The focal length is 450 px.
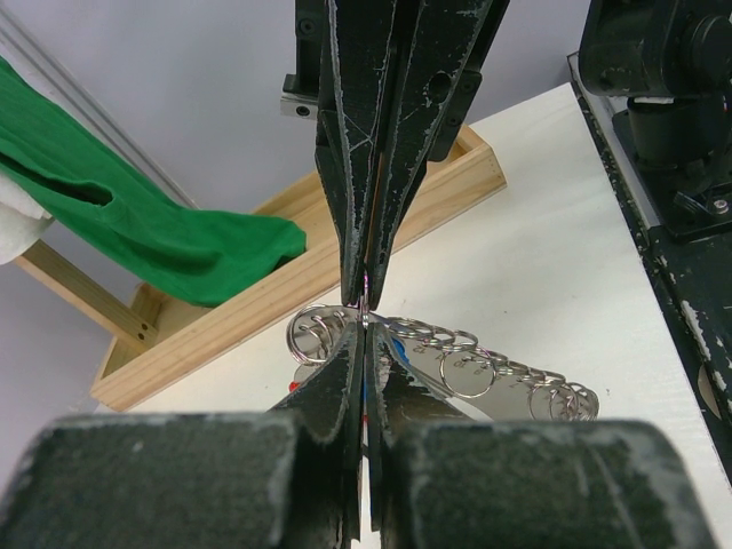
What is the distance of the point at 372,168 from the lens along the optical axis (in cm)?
15.1

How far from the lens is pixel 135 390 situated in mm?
558

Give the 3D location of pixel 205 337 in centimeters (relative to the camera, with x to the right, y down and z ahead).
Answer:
(-20.0, 7.7, 53.1)

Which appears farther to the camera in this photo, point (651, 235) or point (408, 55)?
point (651, 235)

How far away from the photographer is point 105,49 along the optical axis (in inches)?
27.46

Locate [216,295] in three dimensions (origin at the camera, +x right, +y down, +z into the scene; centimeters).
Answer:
(-20.1, 2.8, 57.4)

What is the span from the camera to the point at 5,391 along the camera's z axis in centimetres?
56.2

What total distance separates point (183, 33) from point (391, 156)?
67.3 centimetres

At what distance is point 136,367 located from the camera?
0.539 metres

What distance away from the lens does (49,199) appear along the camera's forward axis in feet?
1.410

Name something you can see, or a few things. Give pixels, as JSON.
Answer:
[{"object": "rings", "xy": [480, 368]}]

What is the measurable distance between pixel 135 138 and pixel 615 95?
0.781 m

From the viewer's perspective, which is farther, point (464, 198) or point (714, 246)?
point (464, 198)

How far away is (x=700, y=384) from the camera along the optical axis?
259 millimetres

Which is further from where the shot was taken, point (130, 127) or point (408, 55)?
point (130, 127)

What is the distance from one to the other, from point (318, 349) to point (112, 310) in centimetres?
56.0

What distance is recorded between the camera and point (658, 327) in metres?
0.293

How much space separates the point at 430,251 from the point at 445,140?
28.7cm
